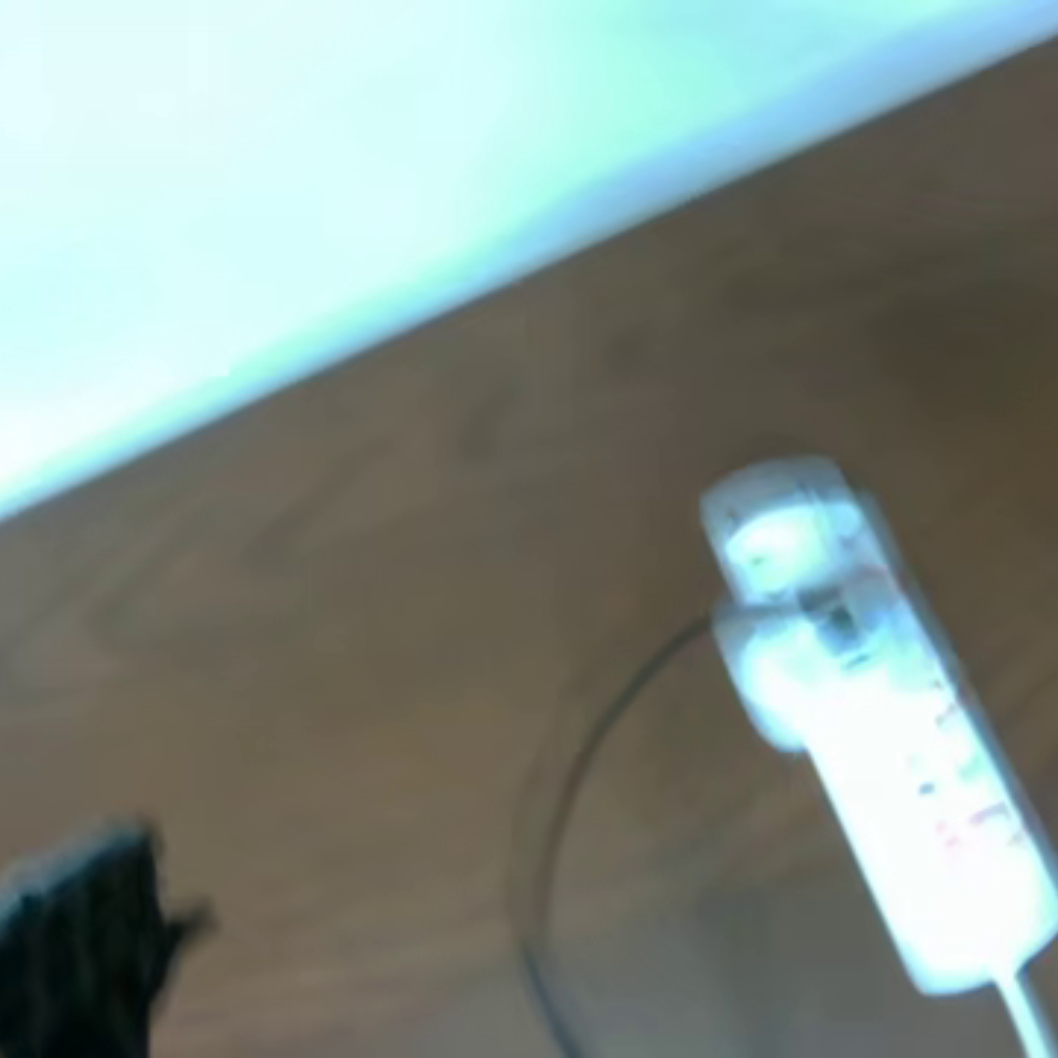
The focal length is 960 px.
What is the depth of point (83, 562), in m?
0.577
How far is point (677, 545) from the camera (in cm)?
47.8
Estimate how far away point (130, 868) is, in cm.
9.5
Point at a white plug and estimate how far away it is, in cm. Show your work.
Pixel: (856, 695)
Opposite edges: (829, 799), (979, 718)
Apparent size = √((979 − 829)² + (799 − 718)²) = 170 px
Physical size ≈ 7.1 cm
Depth = focal length × physical size / apparent size = 960 × 7.1 / 170 = 40.1 cm
